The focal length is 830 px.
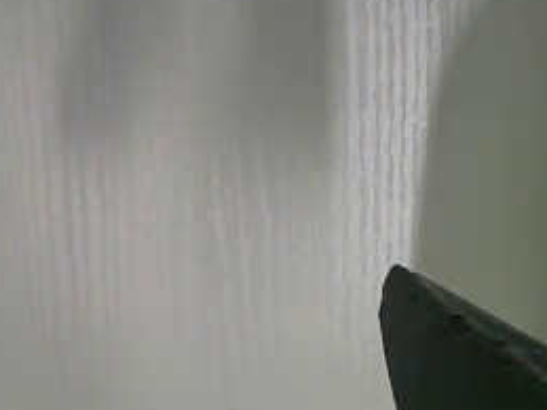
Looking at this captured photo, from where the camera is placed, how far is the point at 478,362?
113mm

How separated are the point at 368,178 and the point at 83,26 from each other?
0.088 meters

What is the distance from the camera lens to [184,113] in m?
0.224

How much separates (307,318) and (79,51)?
0.329 ft

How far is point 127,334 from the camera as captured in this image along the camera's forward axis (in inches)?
9.66

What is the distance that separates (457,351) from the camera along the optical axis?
12.0 centimetres

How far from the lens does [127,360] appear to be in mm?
248

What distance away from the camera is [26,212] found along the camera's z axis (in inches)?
9.09

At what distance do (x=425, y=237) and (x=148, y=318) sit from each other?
0.270ft

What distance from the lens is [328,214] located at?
235 millimetres

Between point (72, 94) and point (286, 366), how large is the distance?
102 mm

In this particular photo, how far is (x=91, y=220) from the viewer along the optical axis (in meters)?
0.233

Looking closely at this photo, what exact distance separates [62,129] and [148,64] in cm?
3.1

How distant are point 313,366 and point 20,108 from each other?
0.374 ft

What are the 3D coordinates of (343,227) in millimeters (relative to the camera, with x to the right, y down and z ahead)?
(19, 6, 237)

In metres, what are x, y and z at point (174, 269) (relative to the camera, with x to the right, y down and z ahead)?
(-0.029, 0.019, 0.239)

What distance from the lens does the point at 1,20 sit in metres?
0.213

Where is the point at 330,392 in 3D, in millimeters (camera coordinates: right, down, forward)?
(16, 56, 254)
